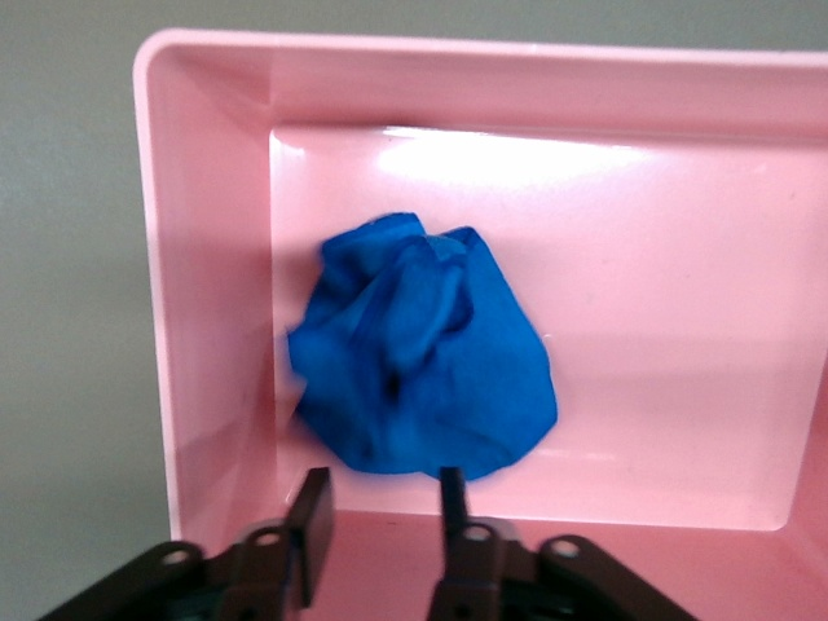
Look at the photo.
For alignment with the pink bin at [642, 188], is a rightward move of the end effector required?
Yes.
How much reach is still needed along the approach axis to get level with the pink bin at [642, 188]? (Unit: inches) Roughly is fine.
About 4 inches.
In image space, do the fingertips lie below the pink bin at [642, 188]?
Yes.
